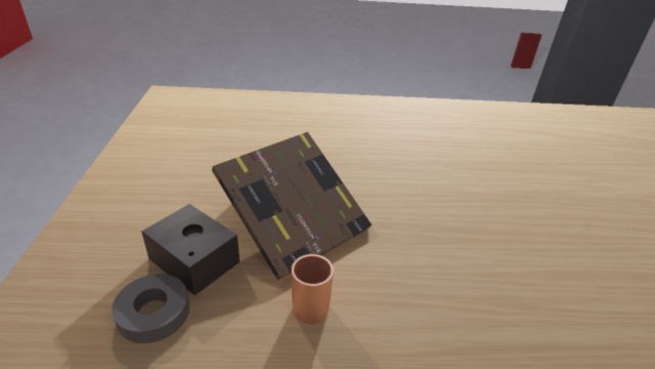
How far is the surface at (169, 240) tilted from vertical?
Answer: 90 deg
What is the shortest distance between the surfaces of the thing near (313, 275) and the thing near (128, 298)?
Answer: 11 centimeters
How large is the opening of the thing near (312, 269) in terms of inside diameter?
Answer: 4 centimeters
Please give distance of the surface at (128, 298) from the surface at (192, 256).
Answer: 7 centimeters
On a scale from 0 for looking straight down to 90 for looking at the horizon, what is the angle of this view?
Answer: 54 deg
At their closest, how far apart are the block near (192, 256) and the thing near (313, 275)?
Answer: 9 centimeters
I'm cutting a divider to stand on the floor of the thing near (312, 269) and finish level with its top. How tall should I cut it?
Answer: 6 centimeters
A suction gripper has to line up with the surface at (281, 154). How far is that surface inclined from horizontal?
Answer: 28 deg
